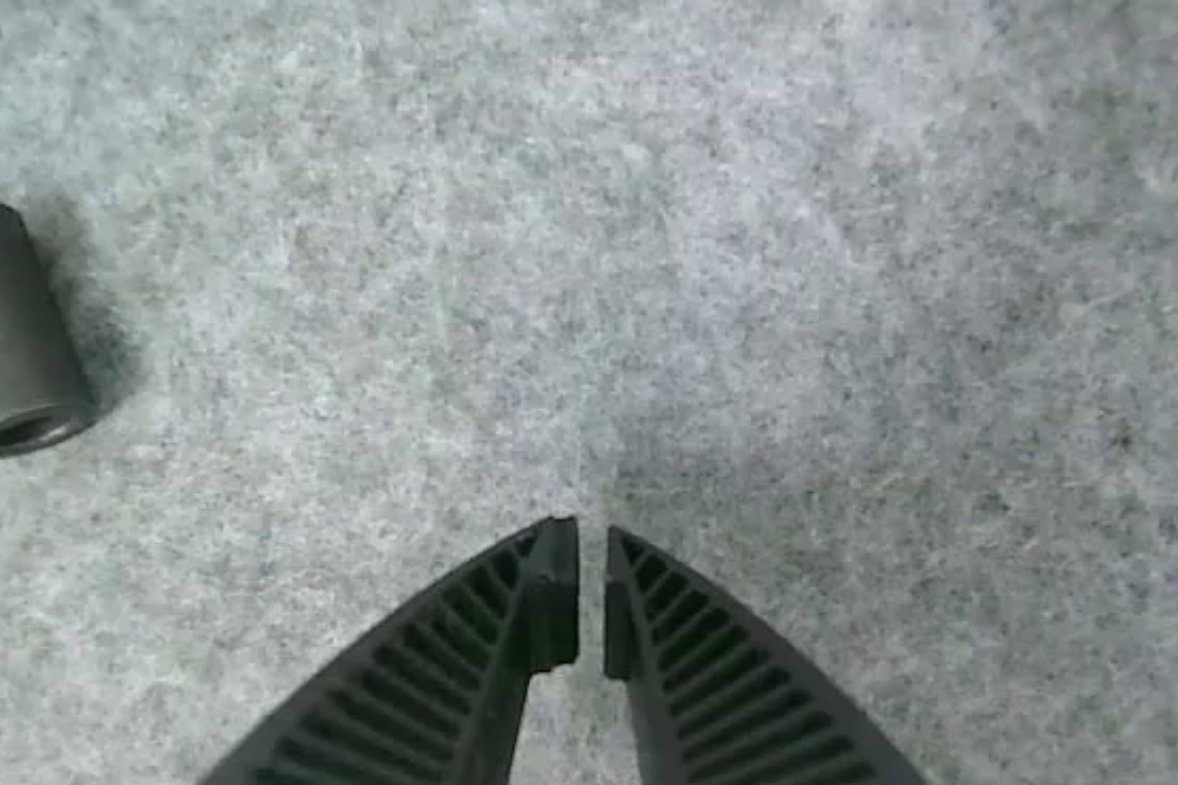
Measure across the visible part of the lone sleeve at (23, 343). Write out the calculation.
True span ≈ 3.5 cm
Endpoints: (23, 222), (23, 454)
Apparent span = 454 − 222 = 232 px
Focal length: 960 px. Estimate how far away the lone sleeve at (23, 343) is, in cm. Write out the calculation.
Depth = focal length × true span / apparent span = 960 × 3.5 / 232 = 14.5 cm
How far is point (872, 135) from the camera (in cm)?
14.2
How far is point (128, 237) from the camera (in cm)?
14.6
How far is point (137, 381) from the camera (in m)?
0.14
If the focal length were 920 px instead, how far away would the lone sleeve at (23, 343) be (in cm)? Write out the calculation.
Depth = focal length × true span / apparent span = 920 × 3.5 / 232 = 13.9 cm
